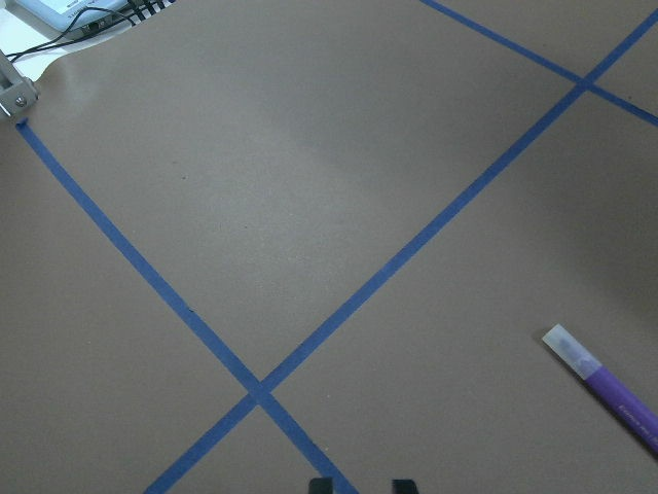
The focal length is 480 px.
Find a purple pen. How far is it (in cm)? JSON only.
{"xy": [616, 397], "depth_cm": 29.8}
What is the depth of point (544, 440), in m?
0.294
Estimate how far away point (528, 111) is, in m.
0.425
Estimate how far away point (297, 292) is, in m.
0.353
